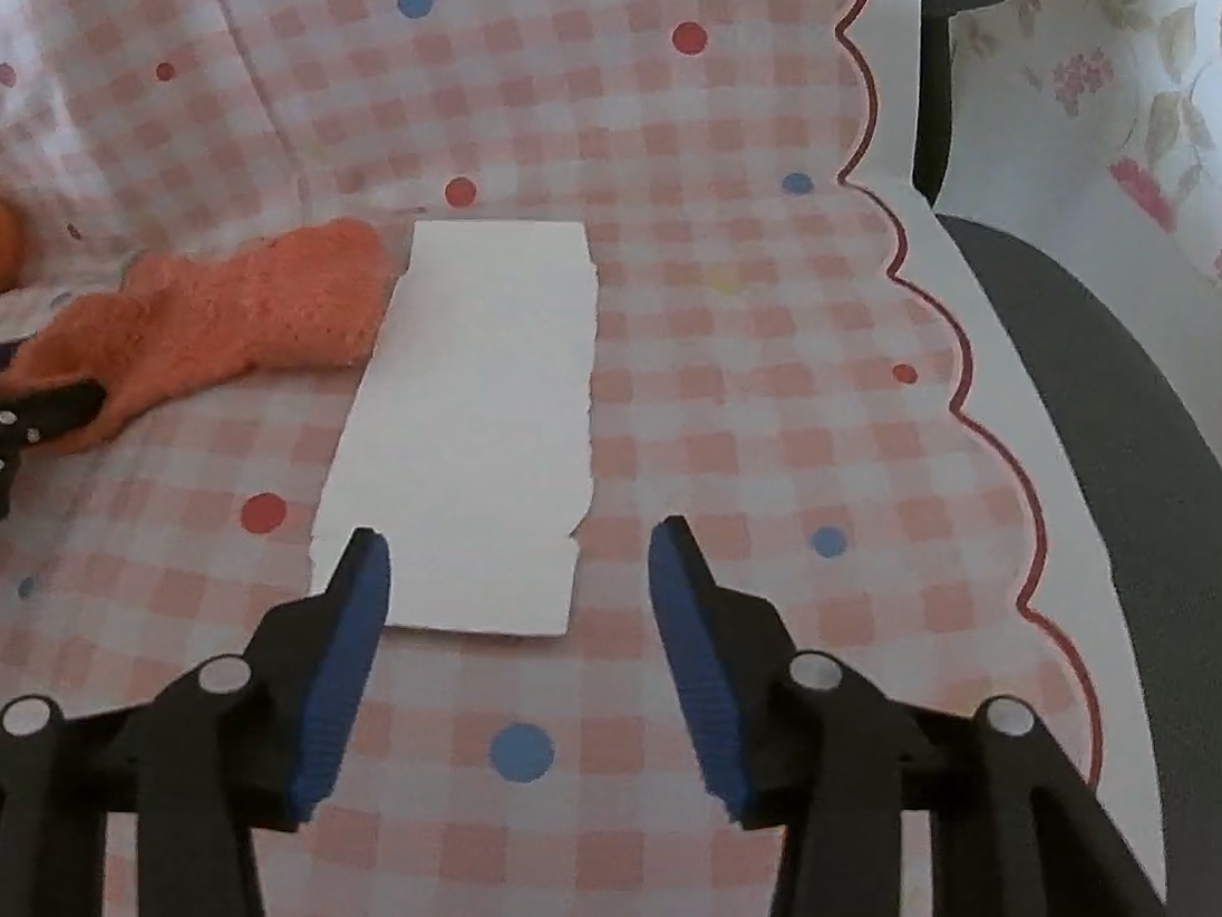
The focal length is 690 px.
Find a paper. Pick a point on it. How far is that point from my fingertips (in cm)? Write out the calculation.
Where the fingertips would meet: at (520, 568), depth ≈ 12.9 cm
Paper: at (464, 453), depth ≈ 20.6 cm
Forward = object depth - fingertip depth = 20.6 - 12.9 = 7.7 cm
Right of the fingertips ≈ -1.6 cm
Down from the fingertips ≈ -1.4 cm
Straight-line distance = sqrt(forward^2 + right^2 + down^2) = sqrt(7.7^2 + (-1.6)^2 + (-1.4)^2) = 8.0 cm
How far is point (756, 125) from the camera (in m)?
0.28
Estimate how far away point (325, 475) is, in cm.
20.3
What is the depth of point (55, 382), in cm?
21.5
